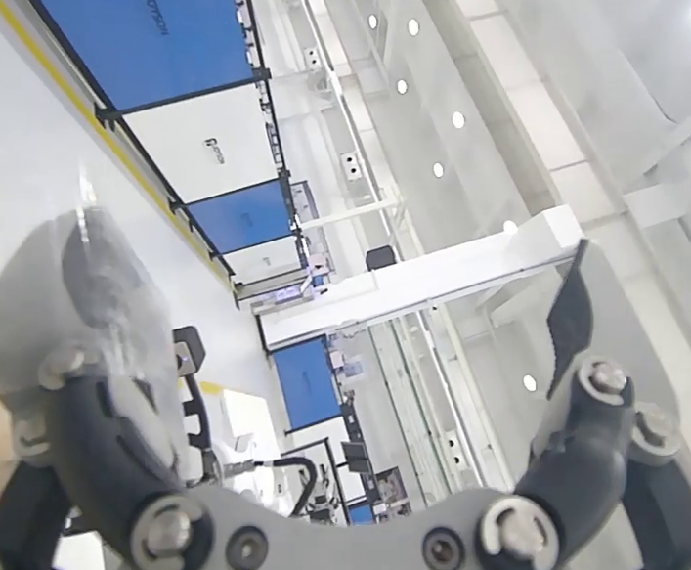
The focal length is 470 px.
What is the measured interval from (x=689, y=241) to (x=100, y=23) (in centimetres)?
614.8

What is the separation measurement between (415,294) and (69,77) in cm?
486.5

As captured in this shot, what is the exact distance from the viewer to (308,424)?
273.38 inches

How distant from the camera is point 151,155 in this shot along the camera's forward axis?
347.3cm

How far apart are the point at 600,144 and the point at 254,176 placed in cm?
466.2

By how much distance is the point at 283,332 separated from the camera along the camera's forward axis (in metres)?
6.652

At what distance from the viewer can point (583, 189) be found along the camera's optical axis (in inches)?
232.67

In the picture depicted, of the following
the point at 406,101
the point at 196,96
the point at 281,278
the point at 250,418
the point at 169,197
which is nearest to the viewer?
the point at 250,418

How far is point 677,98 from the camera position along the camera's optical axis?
4.718 metres

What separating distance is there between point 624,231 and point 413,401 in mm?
4309

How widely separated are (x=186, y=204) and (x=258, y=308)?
275.3 centimetres

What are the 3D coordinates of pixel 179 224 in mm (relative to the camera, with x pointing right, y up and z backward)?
(-1557, 567, -4343)

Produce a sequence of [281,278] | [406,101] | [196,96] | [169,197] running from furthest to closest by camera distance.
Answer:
[406,101] → [281,278] → [169,197] → [196,96]

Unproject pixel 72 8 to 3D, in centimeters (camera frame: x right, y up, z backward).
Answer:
(-140.8, 140.7, -217.8)

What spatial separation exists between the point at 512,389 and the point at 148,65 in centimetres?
747.5

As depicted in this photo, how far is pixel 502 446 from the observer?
8.044 meters

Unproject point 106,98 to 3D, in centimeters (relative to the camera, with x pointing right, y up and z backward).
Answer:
(-152.7, 117.8, -280.6)

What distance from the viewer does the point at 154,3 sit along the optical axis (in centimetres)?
229.1

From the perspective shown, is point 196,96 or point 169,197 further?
point 169,197

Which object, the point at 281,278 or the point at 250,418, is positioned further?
the point at 281,278

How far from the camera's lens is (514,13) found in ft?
20.356

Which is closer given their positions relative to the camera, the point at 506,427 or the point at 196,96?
the point at 196,96

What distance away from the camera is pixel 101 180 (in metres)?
2.713
